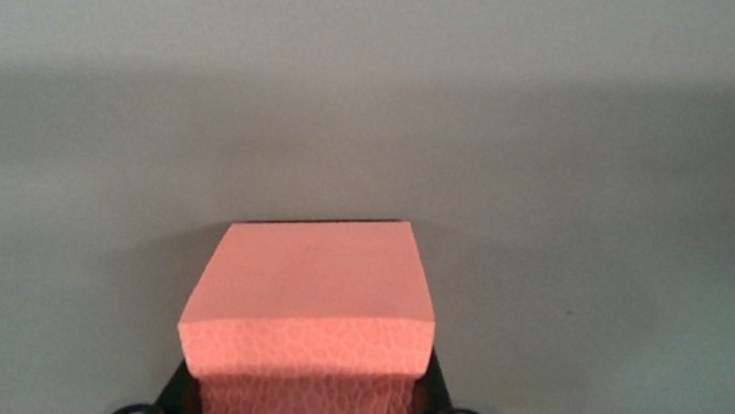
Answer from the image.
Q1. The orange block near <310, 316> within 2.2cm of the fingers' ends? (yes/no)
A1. no

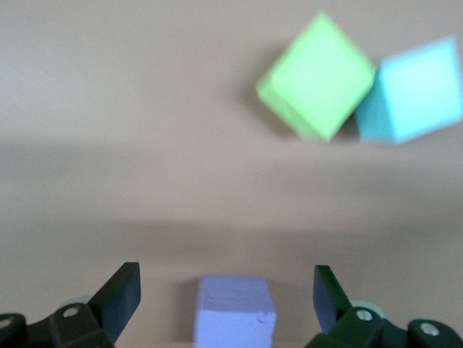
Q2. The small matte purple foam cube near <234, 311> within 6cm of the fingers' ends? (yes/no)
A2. no

